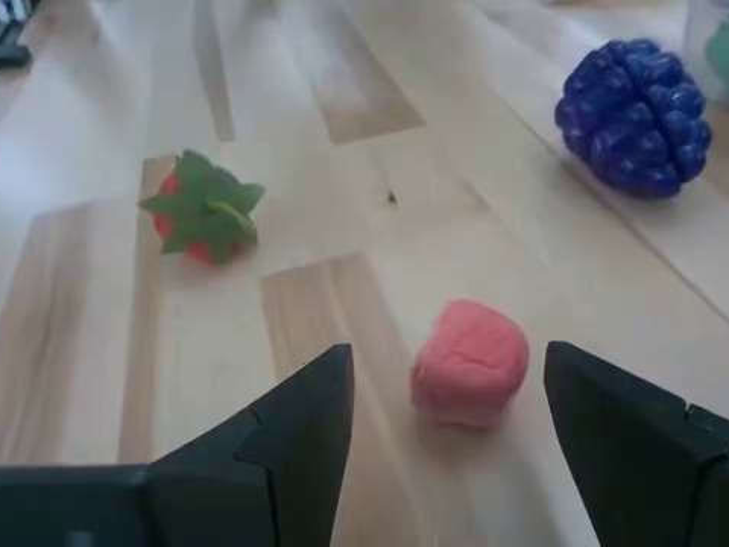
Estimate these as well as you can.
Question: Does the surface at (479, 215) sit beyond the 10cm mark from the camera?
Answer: yep

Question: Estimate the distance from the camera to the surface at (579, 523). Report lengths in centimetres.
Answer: around 10.8cm

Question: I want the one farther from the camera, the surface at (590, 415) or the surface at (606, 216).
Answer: the surface at (606, 216)

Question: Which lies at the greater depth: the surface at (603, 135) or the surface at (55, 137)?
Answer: the surface at (55, 137)

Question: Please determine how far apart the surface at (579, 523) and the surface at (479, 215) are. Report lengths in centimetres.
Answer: around 11.2cm

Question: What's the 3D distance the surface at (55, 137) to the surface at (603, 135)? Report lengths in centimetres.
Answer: around 26.5cm

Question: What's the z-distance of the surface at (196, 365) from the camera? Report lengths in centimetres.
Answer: around 15.3cm

